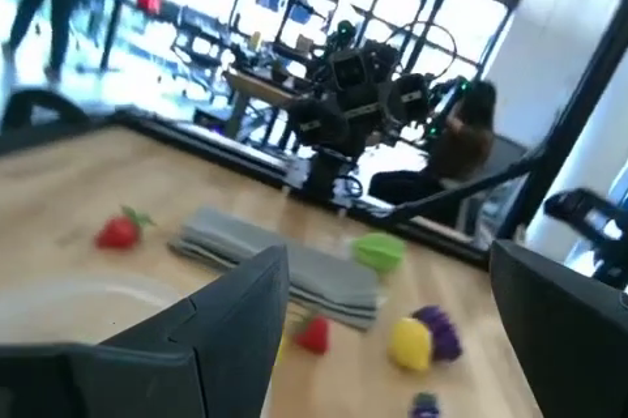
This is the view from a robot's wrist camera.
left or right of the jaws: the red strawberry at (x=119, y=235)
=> Left.
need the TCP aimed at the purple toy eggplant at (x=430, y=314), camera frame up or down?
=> Down.
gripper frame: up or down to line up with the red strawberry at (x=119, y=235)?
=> Down.
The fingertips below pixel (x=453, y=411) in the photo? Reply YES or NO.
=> NO.
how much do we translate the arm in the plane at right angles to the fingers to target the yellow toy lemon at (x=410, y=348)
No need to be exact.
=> 0.05 m right / 0.23 m down.
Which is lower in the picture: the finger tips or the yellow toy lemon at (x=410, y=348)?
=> The yellow toy lemon at (x=410, y=348).
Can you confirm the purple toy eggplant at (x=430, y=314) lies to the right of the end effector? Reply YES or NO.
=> YES.
